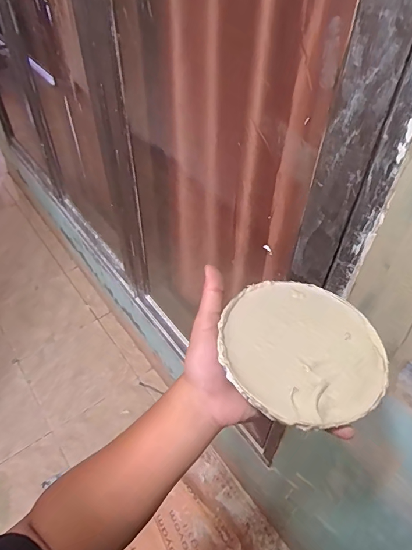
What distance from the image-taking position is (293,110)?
2.706 feet

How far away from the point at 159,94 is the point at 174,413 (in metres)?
0.90

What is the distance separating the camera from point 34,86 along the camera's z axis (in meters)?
1.56

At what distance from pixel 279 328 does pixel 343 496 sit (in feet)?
2.13

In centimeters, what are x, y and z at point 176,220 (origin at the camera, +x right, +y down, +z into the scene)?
(-10.4, -18.8, 132.4)

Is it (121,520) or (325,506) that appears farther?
(325,506)

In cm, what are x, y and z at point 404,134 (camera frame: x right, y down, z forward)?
(20.2, -14.3, 39.1)

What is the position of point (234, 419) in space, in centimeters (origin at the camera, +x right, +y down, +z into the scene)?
(2.5, 12.7, 33.7)

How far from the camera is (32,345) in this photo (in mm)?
1667

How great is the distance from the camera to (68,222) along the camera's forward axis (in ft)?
6.08

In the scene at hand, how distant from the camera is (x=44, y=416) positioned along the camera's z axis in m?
1.50

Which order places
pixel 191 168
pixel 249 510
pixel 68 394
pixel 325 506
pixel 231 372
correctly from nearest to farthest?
pixel 231 372, pixel 325 506, pixel 191 168, pixel 249 510, pixel 68 394

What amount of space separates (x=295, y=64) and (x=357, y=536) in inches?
39.42

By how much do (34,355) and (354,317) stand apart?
1569 mm

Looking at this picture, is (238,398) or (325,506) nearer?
(238,398)

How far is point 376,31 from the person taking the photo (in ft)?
1.23

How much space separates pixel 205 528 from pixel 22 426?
77.4 cm

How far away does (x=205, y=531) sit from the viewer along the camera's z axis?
4.156 ft

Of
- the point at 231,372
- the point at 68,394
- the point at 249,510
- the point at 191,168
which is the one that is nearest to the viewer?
the point at 231,372

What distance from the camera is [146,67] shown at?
0.93 m

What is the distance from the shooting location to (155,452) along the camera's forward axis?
357 millimetres

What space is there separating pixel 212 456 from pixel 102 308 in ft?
2.69

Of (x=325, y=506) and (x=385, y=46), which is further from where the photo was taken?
(x=325, y=506)
